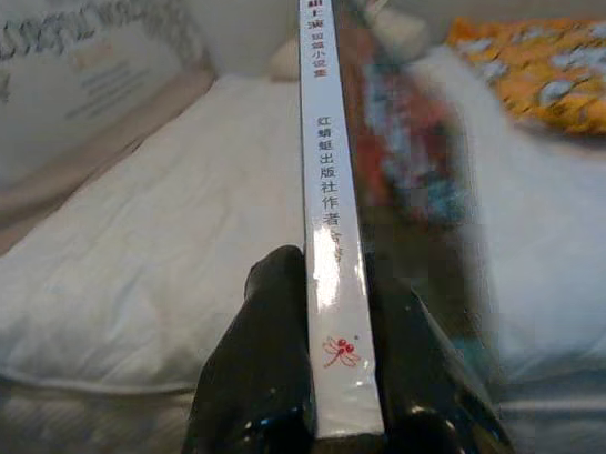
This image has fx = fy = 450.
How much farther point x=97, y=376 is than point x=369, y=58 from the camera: thirty-four centimetres.
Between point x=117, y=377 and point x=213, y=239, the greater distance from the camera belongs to point x=213, y=239.
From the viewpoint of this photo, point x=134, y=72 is one hundred seventeen centimetres away.
